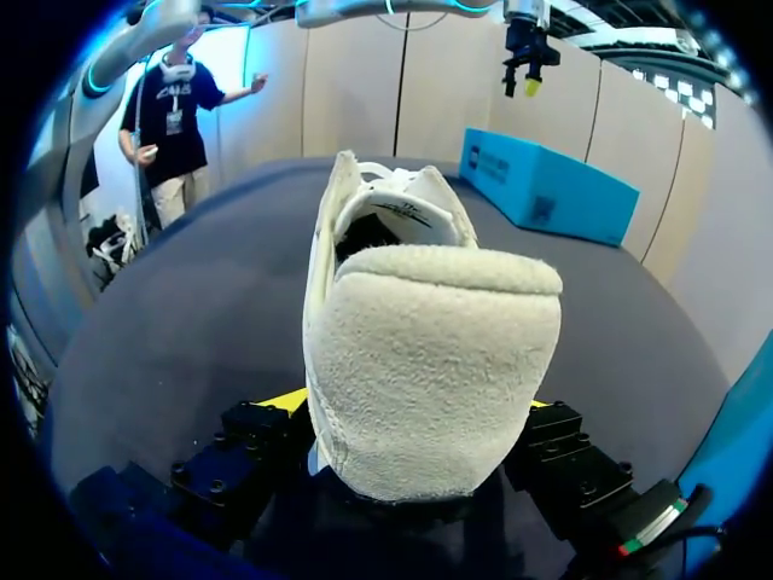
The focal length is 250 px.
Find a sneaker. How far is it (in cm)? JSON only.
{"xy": [430, 331], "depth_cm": 5.4}
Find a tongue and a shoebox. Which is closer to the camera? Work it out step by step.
Tongue: pixel (412, 218), depth ≈ 10.7 cm
Shoebox: pixel (546, 190), depth ≈ 32.9 cm
Comparison: 10.7 < 32.9
Closer to the camera: tongue
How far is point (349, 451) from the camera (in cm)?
6.1
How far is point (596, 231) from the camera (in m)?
0.38
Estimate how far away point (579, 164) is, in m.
0.29
